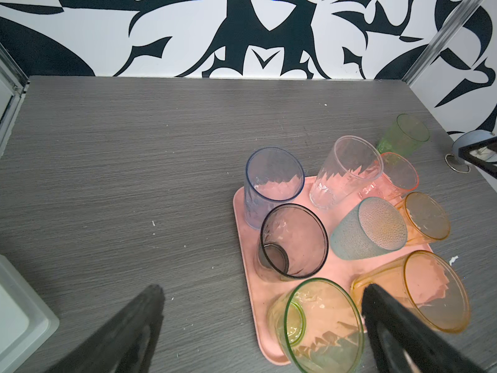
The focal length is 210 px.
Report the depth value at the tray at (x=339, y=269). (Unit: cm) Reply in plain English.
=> In camera coordinates, the tray has a depth of 38.0 centimeters.
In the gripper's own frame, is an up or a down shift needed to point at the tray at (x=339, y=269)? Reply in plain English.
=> In the tool frame, the vertical direction toward the tray at (x=339, y=269) is down.
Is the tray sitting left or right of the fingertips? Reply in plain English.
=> With respect to the fingers, the tray is located on the right.
